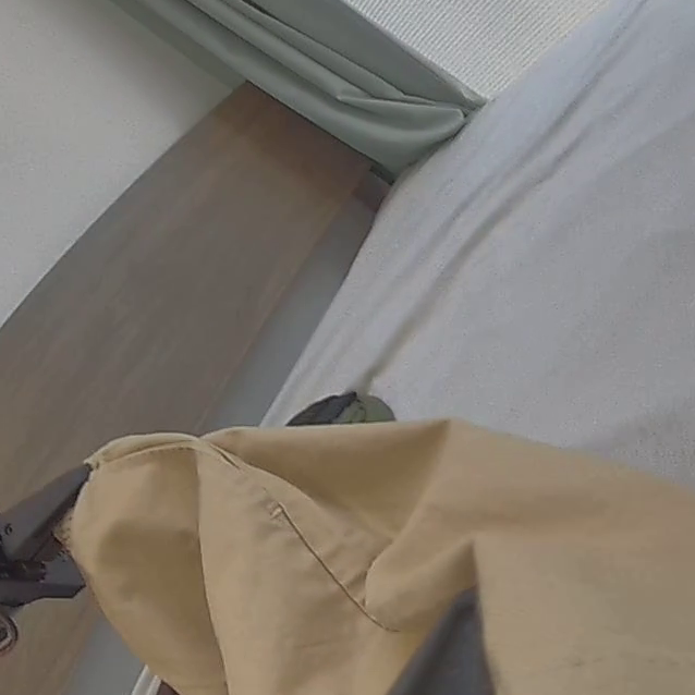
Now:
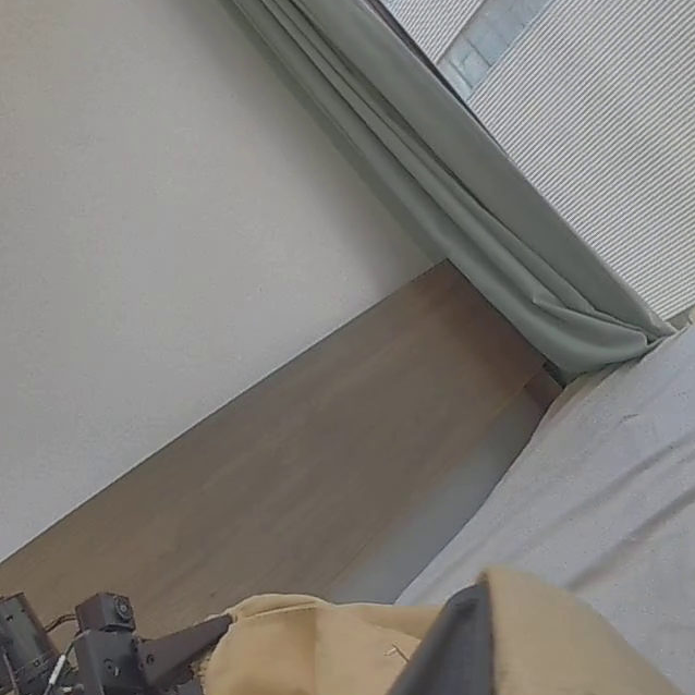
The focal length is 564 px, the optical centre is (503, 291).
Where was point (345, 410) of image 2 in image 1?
[168, 253]
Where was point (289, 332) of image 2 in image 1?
[92, 192]
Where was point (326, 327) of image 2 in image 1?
[130, 177]
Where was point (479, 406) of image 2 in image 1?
[308, 221]
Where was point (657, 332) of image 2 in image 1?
[472, 105]
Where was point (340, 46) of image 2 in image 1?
out of view
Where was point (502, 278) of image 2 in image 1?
[303, 83]
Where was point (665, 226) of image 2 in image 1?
out of view
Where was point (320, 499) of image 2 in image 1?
[163, 347]
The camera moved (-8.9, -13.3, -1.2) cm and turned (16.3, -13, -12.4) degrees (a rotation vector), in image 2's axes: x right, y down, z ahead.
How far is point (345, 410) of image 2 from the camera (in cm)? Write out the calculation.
In image 1: (168, 253)
Lens distortion: too large to triangulate
Depth by eye ≈ 114.5 cm
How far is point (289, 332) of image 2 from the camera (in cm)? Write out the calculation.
In image 1: (92, 192)
Lens distortion: too large to triangulate
Depth by eye ≈ 119.1 cm
